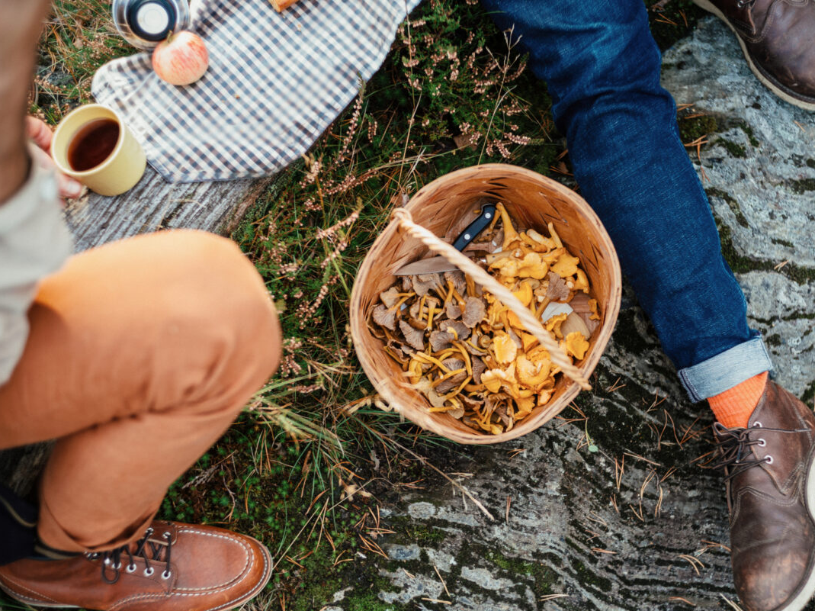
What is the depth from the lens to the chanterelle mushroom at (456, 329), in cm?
239.8
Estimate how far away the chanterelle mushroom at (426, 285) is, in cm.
243.0
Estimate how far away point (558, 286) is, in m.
2.385
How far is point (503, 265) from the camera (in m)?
2.367
